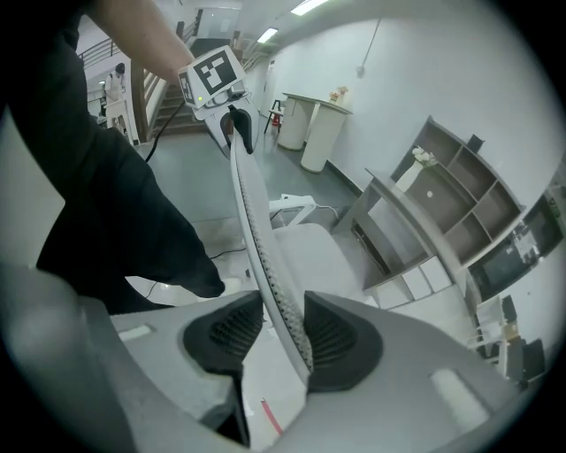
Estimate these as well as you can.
Question: Looking at this photo, what's the depth of the spot at pixel (x=215, y=172) in cm? Number only.
Answer: 113.0

Question: For this image, determine the depth of the spot at pixel (x=350, y=129). Use cm. Number only.
Answer: 128.9

Question: Order the spot at pixel (x=373, y=170) and the spot at pixel (x=362, y=290) by distance to the camera: which is closest?
Answer: spot at pixel (x=373, y=170)

Question: Give me the depth of the spot at pixel (x=187, y=178). Use cm. Number only.
Answer: 101.3

Question: For this image, determine the depth of the spot at pixel (x=368, y=272). Use cm. Number only.
Answer: 112.9

Question: Tell me the distance between the camera and the spot at pixel (x=356, y=115). Use cm. Number only.
Answer: 115.2

